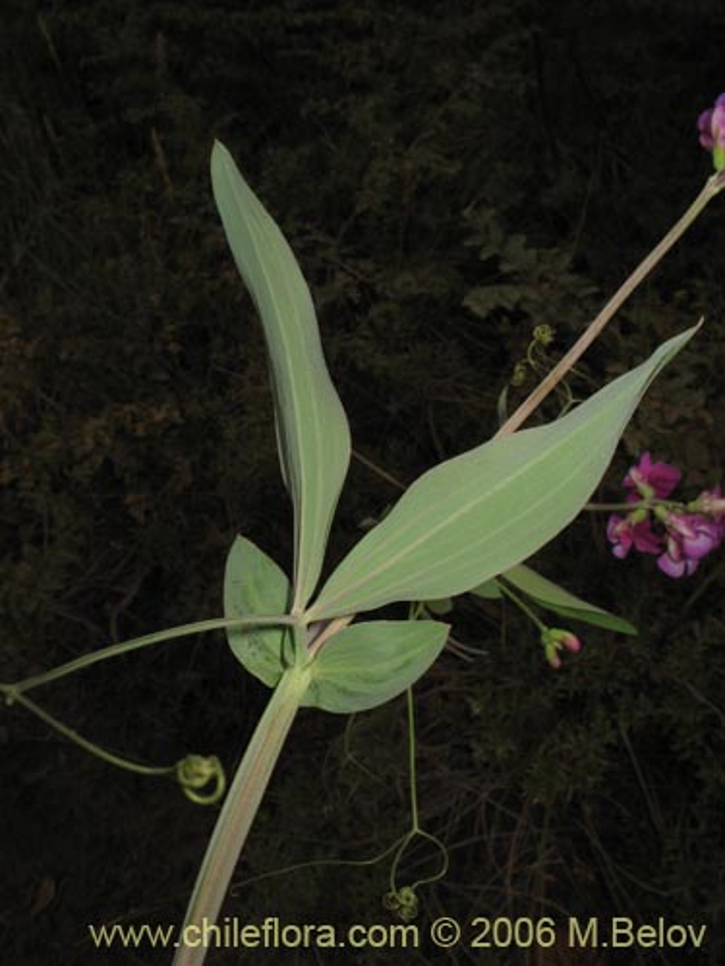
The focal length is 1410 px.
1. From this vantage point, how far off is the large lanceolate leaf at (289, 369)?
9.4 inches
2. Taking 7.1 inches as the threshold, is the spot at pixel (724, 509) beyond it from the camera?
Yep
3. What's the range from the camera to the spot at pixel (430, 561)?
9.1 inches
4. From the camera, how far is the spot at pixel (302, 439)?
9.5 inches
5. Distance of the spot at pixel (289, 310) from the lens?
9.4 inches
